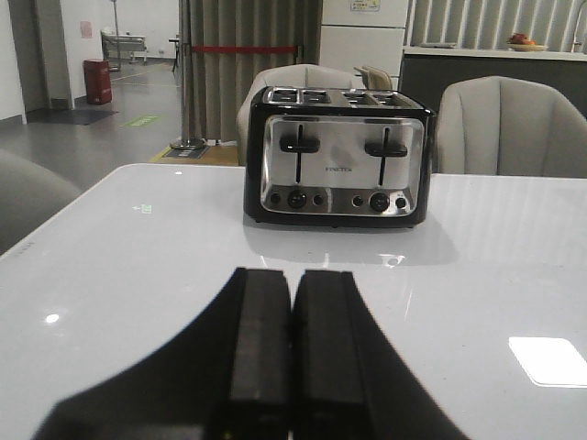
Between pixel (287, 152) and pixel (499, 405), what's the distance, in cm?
The segment joining pixel (287, 152) and pixel (499, 405) has a length of 37.8 cm.

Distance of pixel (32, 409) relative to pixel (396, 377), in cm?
From pixel (396, 377) to pixel (32, 409) it is 34.8 cm.

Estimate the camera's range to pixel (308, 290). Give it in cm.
The picture puts pixel (308, 290) at a depth of 10.2 cm.

